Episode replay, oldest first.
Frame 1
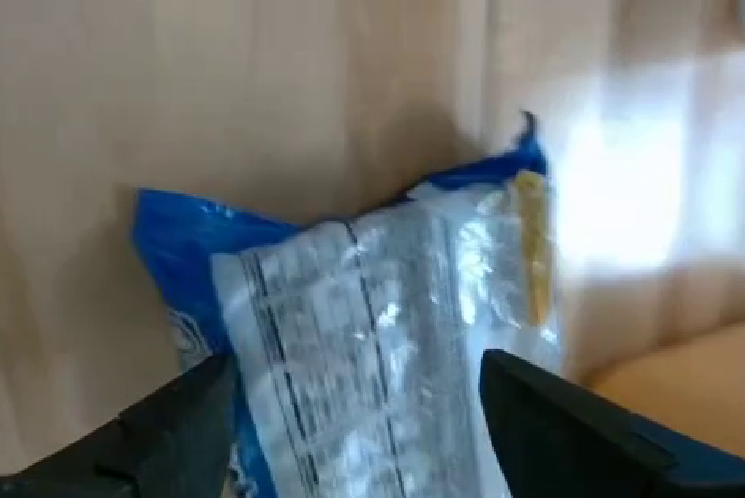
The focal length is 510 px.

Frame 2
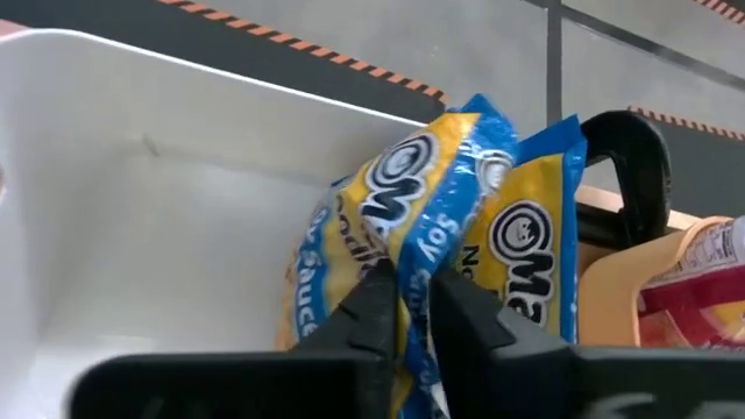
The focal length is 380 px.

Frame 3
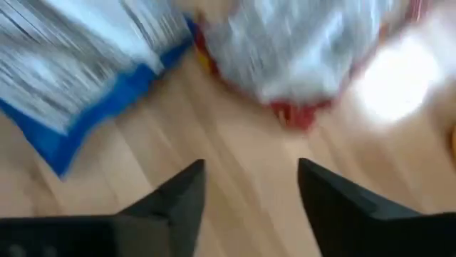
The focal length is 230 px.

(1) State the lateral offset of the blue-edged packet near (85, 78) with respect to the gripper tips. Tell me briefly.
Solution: Roughly 8.1 centimetres to the left for the blue-edged packet near (85, 78).
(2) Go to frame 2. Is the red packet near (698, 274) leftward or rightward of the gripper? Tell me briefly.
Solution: My answer: right.
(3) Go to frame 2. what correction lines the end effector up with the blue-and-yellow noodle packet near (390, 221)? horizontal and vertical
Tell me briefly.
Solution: You'd go 0.8 centimetres to the left and 1.8 centimetres up.
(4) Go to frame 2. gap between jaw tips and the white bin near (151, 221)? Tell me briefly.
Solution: Something like 14.1 centimetres.
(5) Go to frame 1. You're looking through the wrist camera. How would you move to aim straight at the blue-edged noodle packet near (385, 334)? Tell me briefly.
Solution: 0.6 centimetres to the right and 0.2 centimetres up.
